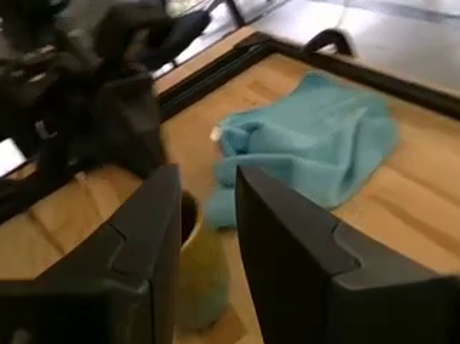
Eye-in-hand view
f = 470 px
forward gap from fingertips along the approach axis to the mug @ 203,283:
235 mm
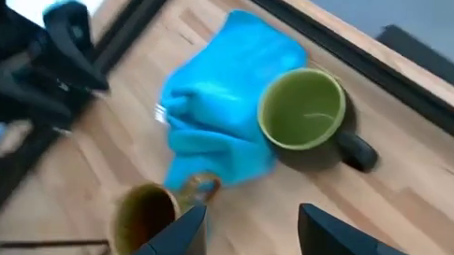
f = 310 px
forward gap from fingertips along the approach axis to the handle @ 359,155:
175 mm
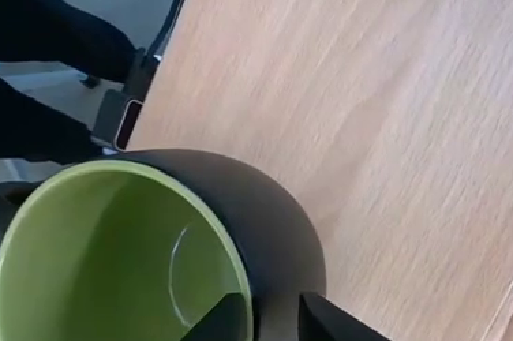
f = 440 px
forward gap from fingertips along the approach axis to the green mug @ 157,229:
62 mm
